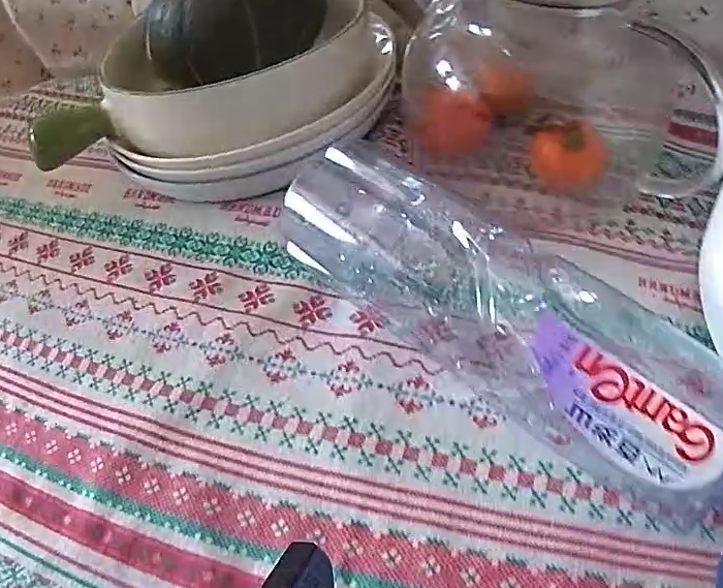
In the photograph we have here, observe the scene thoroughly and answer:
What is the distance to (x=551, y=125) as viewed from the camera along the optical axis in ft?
0.958

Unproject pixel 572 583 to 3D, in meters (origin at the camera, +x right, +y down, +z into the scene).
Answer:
(0.070, 0.100, 0.195)

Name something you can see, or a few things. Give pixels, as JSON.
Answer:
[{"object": "empty clear water bottle", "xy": [524, 351]}, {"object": "glass jar", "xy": [534, 93]}]

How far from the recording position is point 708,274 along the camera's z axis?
241 millimetres

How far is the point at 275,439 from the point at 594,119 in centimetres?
19.9

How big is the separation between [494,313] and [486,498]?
69 mm

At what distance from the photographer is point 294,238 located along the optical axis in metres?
0.263

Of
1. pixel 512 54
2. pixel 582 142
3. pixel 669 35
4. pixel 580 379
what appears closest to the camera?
pixel 580 379

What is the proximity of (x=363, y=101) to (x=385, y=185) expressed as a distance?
89 millimetres

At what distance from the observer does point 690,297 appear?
26.3cm

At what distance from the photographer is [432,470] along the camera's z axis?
0.230m

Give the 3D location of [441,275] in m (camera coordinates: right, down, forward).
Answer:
(0.028, -0.006, 0.221)

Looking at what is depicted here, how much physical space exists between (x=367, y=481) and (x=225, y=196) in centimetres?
16.7

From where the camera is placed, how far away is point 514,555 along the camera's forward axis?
0.205 m

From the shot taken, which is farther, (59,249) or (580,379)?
(59,249)

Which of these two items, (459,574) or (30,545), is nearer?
(459,574)

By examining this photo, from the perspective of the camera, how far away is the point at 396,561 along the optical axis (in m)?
0.210

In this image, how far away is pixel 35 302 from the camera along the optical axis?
1.018ft
